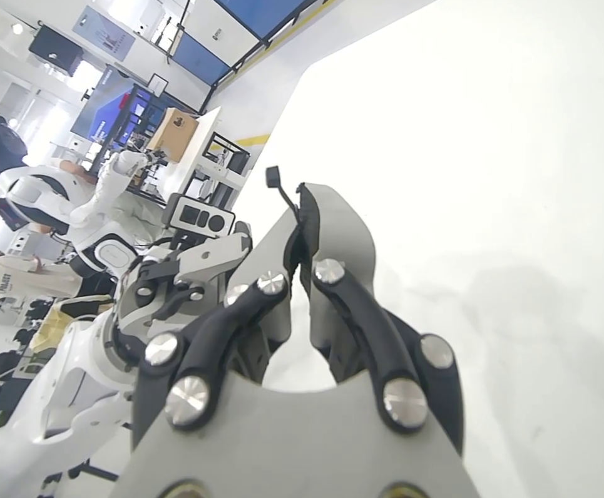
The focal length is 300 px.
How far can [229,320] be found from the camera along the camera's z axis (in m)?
0.082

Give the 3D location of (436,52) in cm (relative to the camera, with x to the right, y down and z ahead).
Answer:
(16.1, -23.3, 29.9)

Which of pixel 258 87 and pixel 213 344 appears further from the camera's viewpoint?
pixel 258 87

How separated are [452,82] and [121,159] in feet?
4.484

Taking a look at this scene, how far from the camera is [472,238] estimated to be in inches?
8.54

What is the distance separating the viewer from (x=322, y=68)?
0.518 metres

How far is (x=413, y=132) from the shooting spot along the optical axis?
0.955ft

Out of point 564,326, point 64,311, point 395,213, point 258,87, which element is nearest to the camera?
point 564,326

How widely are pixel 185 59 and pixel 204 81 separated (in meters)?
0.564

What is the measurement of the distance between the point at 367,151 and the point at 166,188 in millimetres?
1557

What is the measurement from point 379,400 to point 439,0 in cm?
47.1

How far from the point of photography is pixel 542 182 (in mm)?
190

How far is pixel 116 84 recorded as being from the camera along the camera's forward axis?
161.36 inches

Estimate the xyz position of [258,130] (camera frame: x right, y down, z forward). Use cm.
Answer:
(-36.4, -106.7, 236.4)

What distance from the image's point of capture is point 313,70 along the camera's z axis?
0.544m

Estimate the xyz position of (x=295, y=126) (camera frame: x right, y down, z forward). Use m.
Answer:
(-0.008, -0.239, 0.511)

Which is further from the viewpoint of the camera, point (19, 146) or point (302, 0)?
point (302, 0)

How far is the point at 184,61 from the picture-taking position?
4.242 m

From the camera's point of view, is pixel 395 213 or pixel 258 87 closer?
pixel 395 213

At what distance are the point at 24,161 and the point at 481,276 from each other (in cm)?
198.1

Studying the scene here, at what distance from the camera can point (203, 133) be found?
145.3 centimetres

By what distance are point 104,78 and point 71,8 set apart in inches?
43.81

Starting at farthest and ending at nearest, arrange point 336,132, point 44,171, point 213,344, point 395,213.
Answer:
point 44,171, point 336,132, point 395,213, point 213,344
